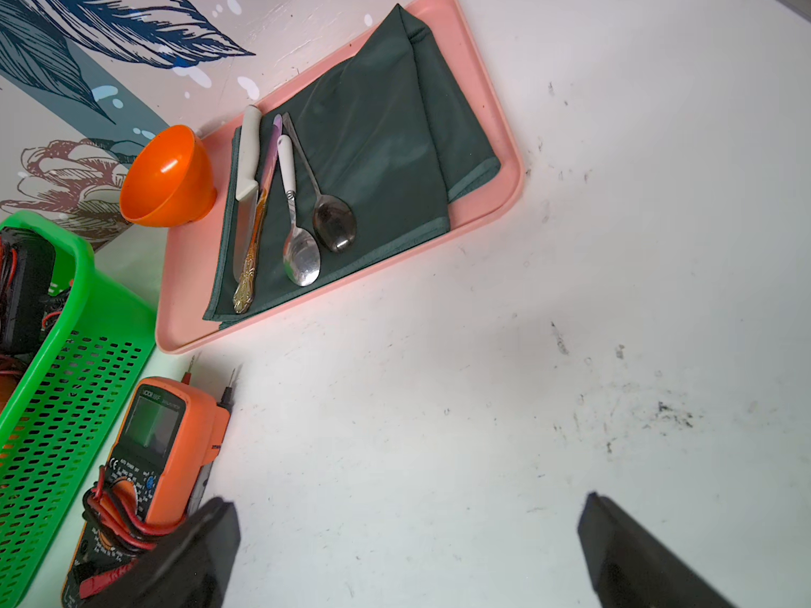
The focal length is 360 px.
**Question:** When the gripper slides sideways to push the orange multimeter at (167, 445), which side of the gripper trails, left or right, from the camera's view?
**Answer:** right

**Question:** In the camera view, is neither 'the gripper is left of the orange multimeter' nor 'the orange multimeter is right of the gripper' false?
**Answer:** no

